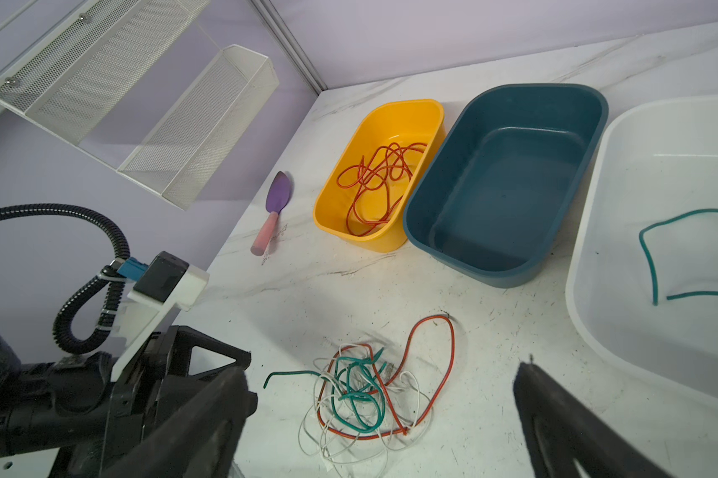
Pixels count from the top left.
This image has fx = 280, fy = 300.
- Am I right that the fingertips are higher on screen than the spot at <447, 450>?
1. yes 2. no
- 1. yes
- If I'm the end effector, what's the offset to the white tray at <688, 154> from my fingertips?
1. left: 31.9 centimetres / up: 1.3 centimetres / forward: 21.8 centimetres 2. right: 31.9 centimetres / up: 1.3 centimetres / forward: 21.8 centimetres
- 2. right: 31.9 centimetres / up: 1.3 centimetres / forward: 21.8 centimetres
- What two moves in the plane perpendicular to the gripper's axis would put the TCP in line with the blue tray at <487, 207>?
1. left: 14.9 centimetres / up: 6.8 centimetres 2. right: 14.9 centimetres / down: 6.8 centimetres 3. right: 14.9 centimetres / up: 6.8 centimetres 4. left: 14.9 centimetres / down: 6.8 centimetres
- 2. right: 14.9 centimetres / down: 6.8 centimetres
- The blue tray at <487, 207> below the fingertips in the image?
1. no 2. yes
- 1. no
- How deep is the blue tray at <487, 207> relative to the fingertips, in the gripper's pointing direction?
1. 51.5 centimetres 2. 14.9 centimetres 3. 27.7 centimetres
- 3. 27.7 centimetres
